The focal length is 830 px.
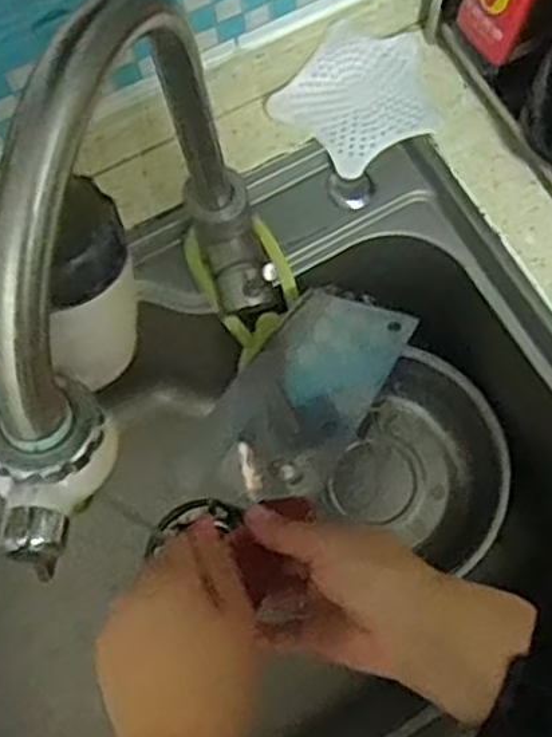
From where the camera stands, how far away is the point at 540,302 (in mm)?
618

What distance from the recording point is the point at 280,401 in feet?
2.089

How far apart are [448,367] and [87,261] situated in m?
0.468

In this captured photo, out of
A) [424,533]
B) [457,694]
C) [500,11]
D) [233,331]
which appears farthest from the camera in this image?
[424,533]

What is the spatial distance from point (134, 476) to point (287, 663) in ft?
0.992

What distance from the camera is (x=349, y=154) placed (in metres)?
0.660

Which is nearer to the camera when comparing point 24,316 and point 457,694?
point 24,316

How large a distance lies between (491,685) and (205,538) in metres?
0.162

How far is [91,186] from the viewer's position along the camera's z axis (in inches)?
13.49

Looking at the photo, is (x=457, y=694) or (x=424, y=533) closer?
(x=457, y=694)

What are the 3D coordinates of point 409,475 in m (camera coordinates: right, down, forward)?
(0.130, 0.103, 0.798)

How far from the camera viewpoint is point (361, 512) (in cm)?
78.6

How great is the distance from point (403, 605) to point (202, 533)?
115 mm

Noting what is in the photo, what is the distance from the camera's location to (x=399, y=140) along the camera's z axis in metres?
0.667

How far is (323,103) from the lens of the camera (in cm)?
67.1

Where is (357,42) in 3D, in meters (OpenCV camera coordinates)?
(0.067, -0.269, 0.677)

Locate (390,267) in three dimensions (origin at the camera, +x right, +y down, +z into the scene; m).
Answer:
(0.101, -0.089, 0.722)

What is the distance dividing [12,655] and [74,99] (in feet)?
1.992

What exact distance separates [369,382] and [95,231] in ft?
1.013

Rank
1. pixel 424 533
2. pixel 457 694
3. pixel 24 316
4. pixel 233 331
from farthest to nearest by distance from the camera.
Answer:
pixel 424 533 > pixel 233 331 > pixel 457 694 > pixel 24 316

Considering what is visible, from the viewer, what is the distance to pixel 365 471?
0.797 m

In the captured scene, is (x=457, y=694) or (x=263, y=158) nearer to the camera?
(x=457, y=694)

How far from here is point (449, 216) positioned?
0.654 m
